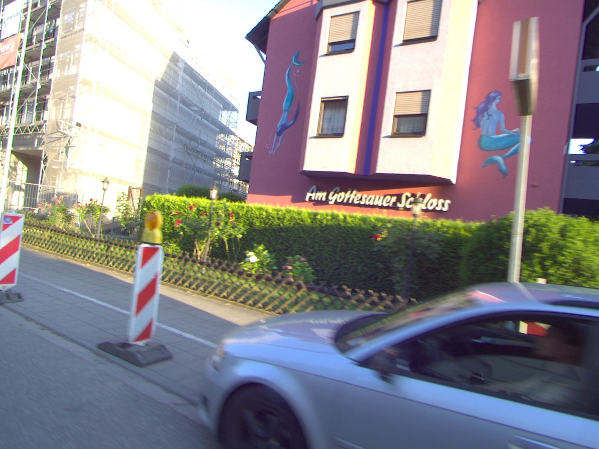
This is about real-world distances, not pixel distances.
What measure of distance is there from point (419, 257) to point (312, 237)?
3126 millimetres

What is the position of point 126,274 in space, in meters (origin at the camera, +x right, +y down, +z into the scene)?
(-4.18, 1.16, 8.97)

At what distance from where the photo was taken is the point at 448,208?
11551mm

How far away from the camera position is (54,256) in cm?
1070

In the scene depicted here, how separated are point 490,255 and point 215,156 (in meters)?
25.9

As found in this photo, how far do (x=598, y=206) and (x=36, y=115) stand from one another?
24.8 m

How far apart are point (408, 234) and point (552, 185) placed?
202 inches

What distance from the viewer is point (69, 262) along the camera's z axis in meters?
10.0

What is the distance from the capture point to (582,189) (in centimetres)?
1074

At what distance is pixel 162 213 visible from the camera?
1320 cm

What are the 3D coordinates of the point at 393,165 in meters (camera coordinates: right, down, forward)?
(2.89, -1.75, 11.32)

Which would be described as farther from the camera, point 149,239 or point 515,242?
point 149,239

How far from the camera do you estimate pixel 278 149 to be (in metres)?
15.2

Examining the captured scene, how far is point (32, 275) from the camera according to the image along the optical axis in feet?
25.8

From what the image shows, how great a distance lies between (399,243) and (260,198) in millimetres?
8825

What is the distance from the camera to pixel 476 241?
20.8 feet

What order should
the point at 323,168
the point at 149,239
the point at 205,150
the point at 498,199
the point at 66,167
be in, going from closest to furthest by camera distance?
the point at 498,199 < the point at 323,168 < the point at 149,239 < the point at 66,167 < the point at 205,150

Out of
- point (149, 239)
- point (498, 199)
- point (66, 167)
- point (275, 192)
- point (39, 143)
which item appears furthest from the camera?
point (39, 143)

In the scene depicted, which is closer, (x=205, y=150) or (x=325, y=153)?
(x=325, y=153)

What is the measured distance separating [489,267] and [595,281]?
1.36 meters

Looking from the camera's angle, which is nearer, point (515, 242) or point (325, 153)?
point (515, 242)

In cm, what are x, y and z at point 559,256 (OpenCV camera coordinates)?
(381, 45, 533)

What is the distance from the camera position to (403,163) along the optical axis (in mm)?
11159
